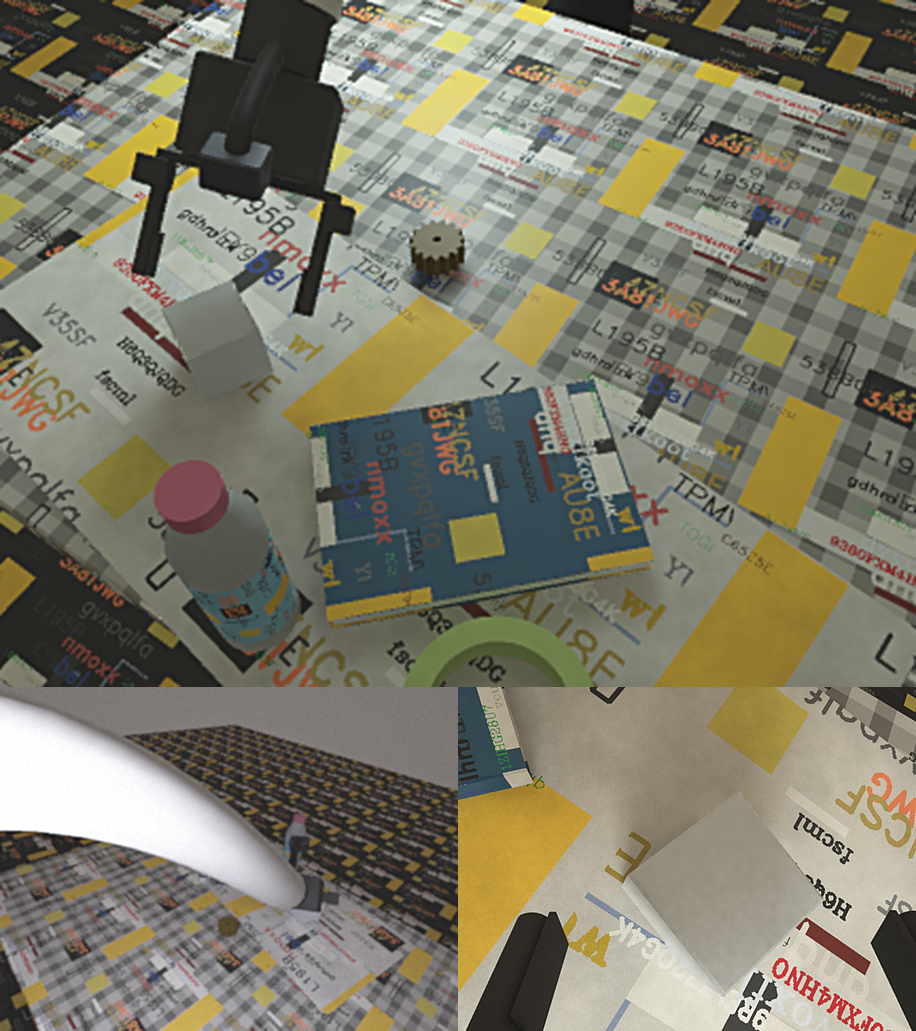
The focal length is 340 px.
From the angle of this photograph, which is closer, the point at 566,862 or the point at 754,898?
the point at 754,898

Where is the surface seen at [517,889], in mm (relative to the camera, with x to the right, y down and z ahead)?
(-73, 13, 148)

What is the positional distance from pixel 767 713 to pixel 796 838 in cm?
7.1

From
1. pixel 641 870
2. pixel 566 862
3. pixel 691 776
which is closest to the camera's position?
pixel 641 870

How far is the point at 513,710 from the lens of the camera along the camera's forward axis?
15.9 centimetres

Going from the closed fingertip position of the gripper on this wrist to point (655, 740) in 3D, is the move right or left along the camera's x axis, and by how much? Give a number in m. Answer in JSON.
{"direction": "left", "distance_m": 0.026}

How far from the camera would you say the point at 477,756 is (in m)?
0.139

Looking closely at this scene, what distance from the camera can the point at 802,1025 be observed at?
16.6cm

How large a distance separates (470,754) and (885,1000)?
225 mm

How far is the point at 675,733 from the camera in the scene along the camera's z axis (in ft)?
0.577

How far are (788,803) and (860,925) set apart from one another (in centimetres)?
7.4

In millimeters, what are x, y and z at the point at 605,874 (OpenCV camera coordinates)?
(-37, 7, 157)

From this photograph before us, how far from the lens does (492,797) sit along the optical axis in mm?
151

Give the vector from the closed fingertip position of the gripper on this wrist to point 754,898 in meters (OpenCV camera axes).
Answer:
(0.013, -0.007, 0.014)

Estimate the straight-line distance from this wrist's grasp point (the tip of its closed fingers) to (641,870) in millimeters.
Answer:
31

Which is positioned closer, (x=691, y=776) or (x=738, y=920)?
(x=738, y=920)

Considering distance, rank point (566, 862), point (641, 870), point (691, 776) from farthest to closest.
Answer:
1. point (691, 776)
2. point (566, 862)
3. point (641, 870)

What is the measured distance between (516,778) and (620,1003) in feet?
0.349

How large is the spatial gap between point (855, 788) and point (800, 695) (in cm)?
6.1

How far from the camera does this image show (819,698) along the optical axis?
0.655ft

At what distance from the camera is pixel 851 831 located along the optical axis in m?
0.190

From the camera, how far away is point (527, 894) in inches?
5.84

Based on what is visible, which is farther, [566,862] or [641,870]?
[566,862]

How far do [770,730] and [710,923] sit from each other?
124 mm

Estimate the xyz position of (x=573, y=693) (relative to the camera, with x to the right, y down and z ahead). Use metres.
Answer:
(-0.055, -0.080, 0.167)

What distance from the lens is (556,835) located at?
0.508ft
